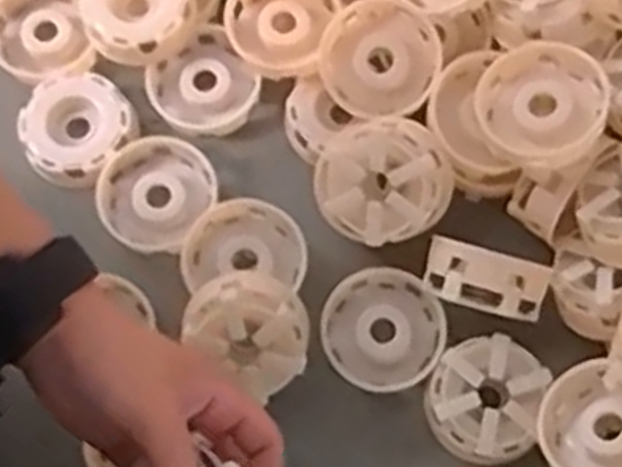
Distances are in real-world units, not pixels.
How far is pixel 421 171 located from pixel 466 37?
12.0 cm

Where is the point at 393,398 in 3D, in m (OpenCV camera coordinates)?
(0.046, 0.092, 0.557)

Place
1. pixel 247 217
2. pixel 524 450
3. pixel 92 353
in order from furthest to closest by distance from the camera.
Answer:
pixel 247 217 > pixel 524 450 > pixel 92 353

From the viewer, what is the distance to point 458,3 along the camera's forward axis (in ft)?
1.849

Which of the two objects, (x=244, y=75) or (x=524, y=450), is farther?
(x=244, y=75)

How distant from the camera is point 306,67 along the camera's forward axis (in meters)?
0.583

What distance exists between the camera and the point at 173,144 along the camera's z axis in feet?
1.950

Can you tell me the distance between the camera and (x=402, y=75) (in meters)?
0.567

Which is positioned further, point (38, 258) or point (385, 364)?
point (385, 364)

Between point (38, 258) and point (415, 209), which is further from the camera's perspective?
point (415, 209)

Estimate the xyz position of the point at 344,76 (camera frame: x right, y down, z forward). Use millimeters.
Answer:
(19, -90, 571)

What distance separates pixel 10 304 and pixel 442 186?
0.229 m

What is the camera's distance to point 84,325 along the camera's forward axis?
42.3 centimetres

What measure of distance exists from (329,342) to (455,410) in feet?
0.263

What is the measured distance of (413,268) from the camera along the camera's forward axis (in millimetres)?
556

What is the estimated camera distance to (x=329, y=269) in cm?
57.3

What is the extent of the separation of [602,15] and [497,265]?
151mm

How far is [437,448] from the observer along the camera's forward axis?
54.7 centimetres

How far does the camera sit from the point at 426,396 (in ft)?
1.791

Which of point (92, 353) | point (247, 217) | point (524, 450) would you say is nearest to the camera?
point (92, 353)

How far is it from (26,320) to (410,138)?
0.728ft

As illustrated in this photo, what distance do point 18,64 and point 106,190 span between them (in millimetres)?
103

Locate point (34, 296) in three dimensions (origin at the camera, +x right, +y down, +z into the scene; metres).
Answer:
(-0.117, 0.027, 0.426)
